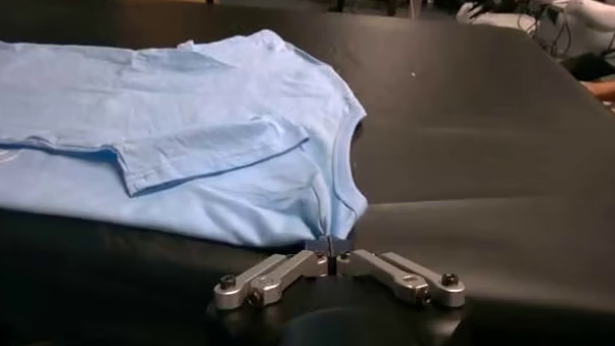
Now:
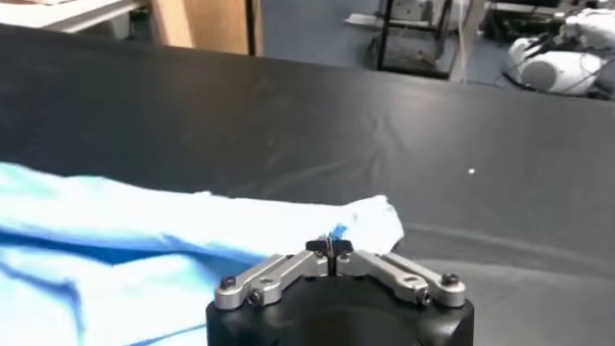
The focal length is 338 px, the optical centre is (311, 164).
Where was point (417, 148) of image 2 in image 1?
[370, 63]
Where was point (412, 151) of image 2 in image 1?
[366, 66]
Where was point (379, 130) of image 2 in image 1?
[338, 53]
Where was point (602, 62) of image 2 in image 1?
[536, 23]
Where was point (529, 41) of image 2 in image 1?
[473, 4]
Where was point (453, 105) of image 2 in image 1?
[398, 34]
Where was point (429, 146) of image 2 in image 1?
[380, 62]
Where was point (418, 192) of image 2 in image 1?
[372, 90]
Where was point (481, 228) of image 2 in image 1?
[421, 109]
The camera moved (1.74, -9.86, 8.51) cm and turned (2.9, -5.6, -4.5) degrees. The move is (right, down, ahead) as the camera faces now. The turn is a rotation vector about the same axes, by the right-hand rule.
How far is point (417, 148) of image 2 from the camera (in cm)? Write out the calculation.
Match in image 1: (370, 63)
Lens distortion: small
With the camera's turn undone = (370, 63) rotated by (-2.9, 5.6, 4.5) degrees = (411, 86)
Disparity in y = 86 - 148 = -62 px
Pixels from centre = 86 - 164 = -78 px
Depth = (focal length * move down - pixels from centre * move ahead) / disparity = (338 * (-9.86) - (-78) * 8.51) / (-62) = (-3332.68 - (-663.78)) / (-62) = -2668.9 / (-62) = 43.0 cm
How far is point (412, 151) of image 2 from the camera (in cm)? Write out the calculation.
Match in image 1: (366, 66)
Lens distortion: small
With the camera's turn undone = (366, 66) rotated by (-2.9, 5.6, 4.5) degrees = (407, 88)
Disparity in y = 88 - 151 = -63 px
Pixels from centre = 88 - 164 = -76 px
Depth = (focal length * move down - pixels from centre * move ahead) / disparity = (338 * (-9.86) - (-76) * 8.51) / (-63) = (-3332.68 - (-646.76)) / (-63) = -2685.92 / (-63) = 42.6 cm
